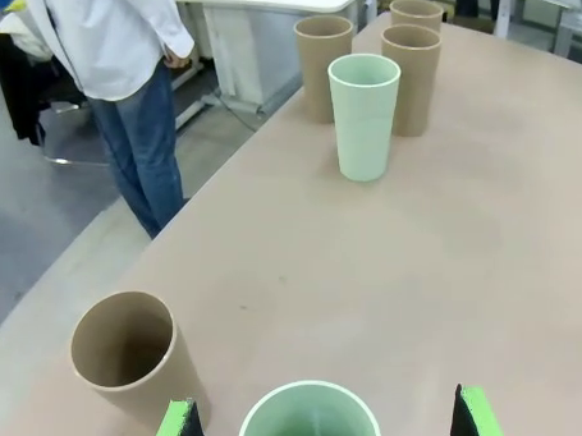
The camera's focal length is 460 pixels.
Input: I need the width of the green cup seen at (x=369, y=90). No need to be exact. Don't use digits.
Output: seventy-five millimetres
Input: The green cup seen at (x=369, y=90) — depth? No need to be exact. Don't use digits.
Output: five hundred six millimetres
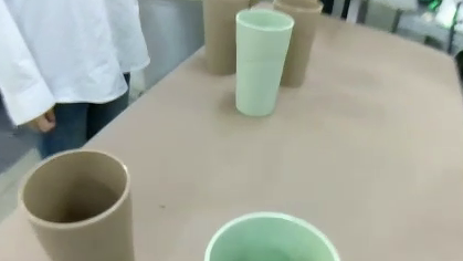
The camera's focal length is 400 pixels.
Input: The tan cup seen at (x=304, y=10) — depth? No need to be exact. Don't use digits.
Output: six hundred twenty-five millimetres
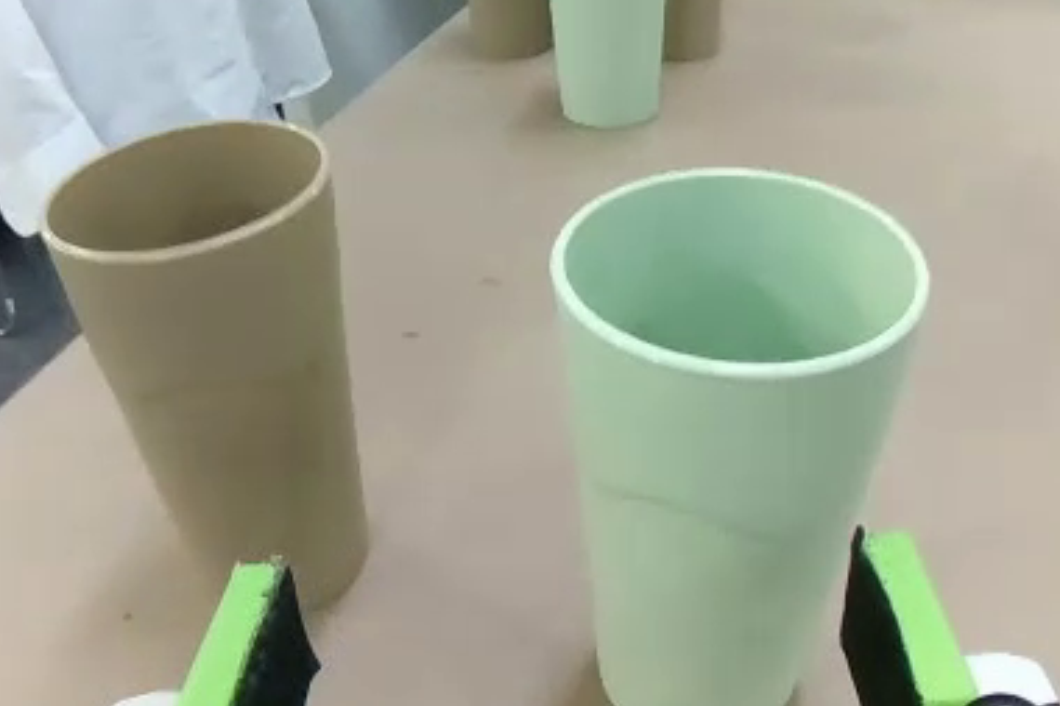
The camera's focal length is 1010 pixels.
Input: The tan cup seen at (x=260, y=484) — depth? No need to be exact. Don't use digits.
Output: three hundred eight millimetres
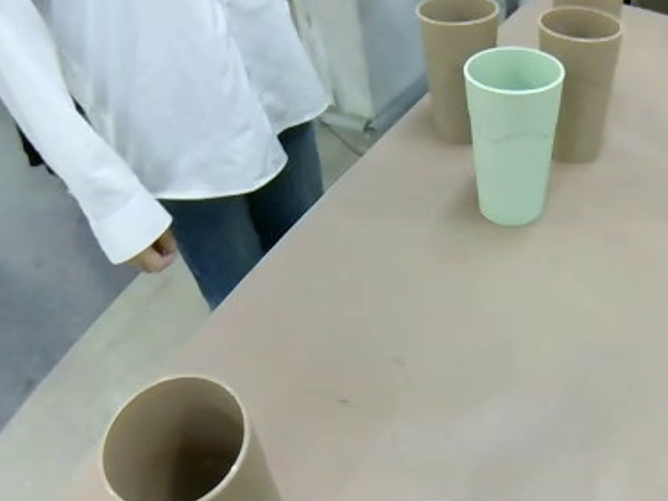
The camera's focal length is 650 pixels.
Input: The green cup seen at (x=514, y=104) — depth? No need to be exact. Don't use digits.
Output: five hundred eleven millimetres
